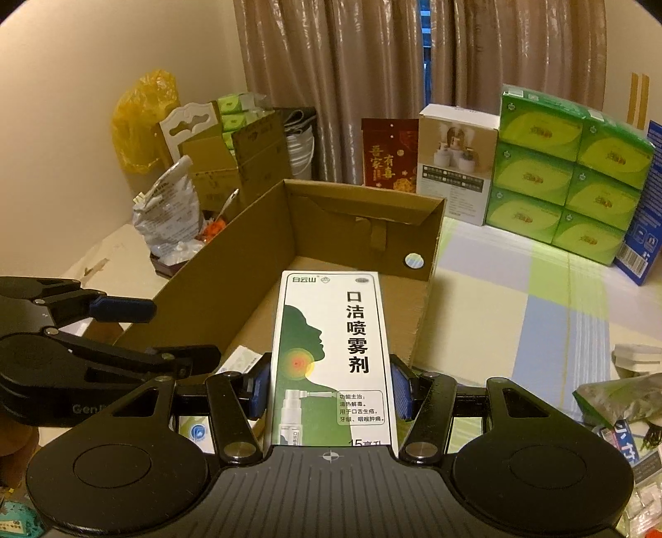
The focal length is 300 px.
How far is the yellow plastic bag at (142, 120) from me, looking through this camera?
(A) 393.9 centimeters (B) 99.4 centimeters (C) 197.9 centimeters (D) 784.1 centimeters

(B) 99.4 centimeters

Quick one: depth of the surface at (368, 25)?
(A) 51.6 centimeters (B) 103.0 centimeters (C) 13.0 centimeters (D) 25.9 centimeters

(B) 103.0 centimeters

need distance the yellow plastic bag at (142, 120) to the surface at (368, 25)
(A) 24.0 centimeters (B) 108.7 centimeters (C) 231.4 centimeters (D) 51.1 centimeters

(B) 108.7 centimeters

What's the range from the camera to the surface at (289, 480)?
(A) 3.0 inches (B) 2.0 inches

(B) 2.0 inches

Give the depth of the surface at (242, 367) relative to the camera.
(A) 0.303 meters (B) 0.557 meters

(A) 0.303 meters

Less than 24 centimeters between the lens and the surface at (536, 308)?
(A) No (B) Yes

(A) No

